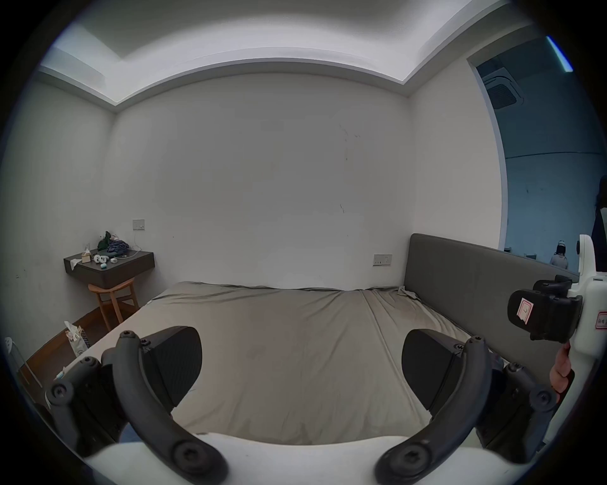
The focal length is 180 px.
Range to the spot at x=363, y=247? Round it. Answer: 1.4 m.
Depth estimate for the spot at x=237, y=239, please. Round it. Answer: 1.3 m.
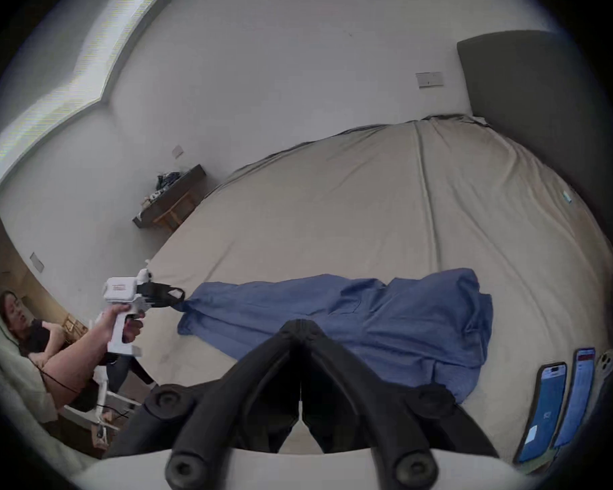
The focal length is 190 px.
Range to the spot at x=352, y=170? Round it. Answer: 0.7 m.
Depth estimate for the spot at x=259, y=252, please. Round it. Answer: 0.5 m.
